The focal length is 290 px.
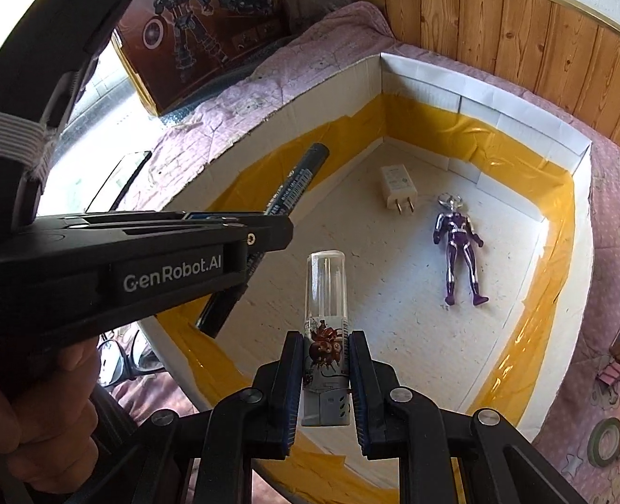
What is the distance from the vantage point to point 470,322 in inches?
8.25

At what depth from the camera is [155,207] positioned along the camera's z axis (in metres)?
0.363

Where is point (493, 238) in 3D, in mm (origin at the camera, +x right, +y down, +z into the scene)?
(178, -15, 244)

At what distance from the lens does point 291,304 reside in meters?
0.250

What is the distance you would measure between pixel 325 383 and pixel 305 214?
211mm

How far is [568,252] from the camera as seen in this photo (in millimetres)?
138

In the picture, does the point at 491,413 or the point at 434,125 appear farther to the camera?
the point at 434,125

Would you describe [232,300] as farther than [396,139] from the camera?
No

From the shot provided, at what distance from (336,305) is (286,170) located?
15.1 centimetres

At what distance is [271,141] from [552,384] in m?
0.229

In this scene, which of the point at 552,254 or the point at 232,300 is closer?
the point at 232,300

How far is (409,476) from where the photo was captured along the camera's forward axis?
0.154ft

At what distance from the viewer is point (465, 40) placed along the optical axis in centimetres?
41.6

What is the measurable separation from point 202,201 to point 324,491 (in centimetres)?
18.5

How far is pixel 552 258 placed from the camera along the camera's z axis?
0.168 m

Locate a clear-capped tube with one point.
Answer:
(326, 308)

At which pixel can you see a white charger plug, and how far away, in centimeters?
(399, 190), 26.8 centimeters

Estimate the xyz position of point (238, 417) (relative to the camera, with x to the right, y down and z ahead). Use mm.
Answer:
(-20, 44, 68)

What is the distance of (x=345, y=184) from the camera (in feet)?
1.016
